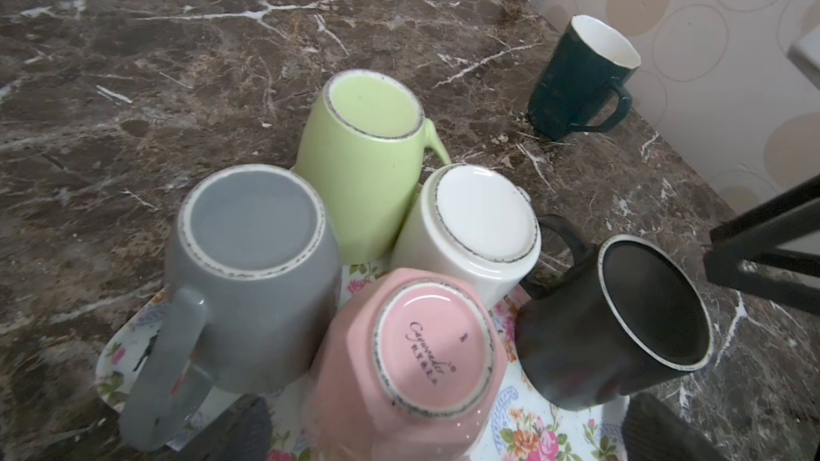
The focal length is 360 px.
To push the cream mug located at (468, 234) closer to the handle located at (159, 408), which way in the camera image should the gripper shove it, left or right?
left
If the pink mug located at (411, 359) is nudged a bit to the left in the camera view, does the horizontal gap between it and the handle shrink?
yes
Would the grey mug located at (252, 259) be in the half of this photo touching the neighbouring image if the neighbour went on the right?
no
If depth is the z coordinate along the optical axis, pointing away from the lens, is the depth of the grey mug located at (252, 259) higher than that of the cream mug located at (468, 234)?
no
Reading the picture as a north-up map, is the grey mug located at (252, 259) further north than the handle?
yes
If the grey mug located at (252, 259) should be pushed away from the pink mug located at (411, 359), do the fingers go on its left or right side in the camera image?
right
